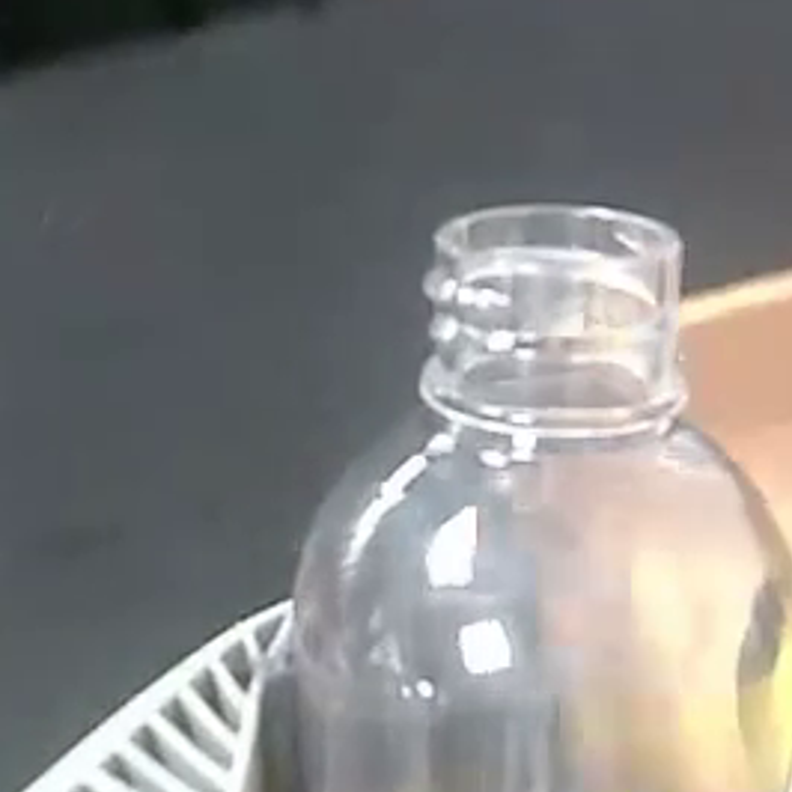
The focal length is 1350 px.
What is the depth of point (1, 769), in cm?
31.7
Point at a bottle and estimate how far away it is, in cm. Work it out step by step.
Location: (546, 594)
Opposite edges: (290, 663), (772, 663)
Size in the image = 772 - 290 = 482 px
True size ~ 3.8 cm
Distance = focal length * true size / size in the image = 1350 * 3.8 / 482 = 10.6 cm
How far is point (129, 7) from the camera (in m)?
0.745
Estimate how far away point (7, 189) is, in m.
0.428
